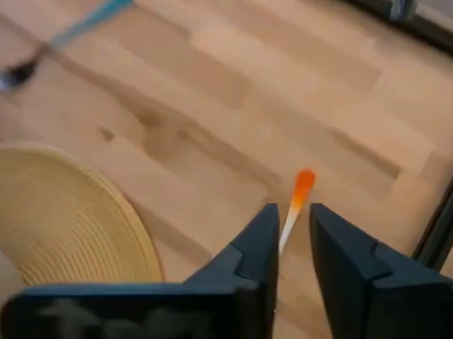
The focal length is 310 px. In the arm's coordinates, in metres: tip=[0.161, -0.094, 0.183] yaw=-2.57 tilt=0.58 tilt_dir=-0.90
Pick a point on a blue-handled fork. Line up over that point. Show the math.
Blue-handled fork: pixel (1, 80)
Where the gripper would land: (295, 229)
Gap right in the picture ≈ -0.329 m
Gap up in the picture ≈ 0.165 m
Picture right, in the arm's axes = (cos(yaw), sin(yaw)) = (cos(-2.57), sin(-2.57)) = (-0.841, -0.541)
Picture up, in the arm's axes = (-sin(yaw), cos(yaw)) = (0.541, -0.841)
Move = gap right * picture right + gap up * picture up = -0.329 * (-0.841, -0.541) + 0.165 * (0.541, -0.841) = (0.366, 0.039) m
Goal = tip + move = (0.161, -0.094) + (0.366, 0.039) = (0.527, -0.055) m
Distance to move = sqrt(0.366^2 + 0.039^2) = 0.368 m
Lined up to begin with (within 0.02 m)? 0.368 >= 0.02, so no
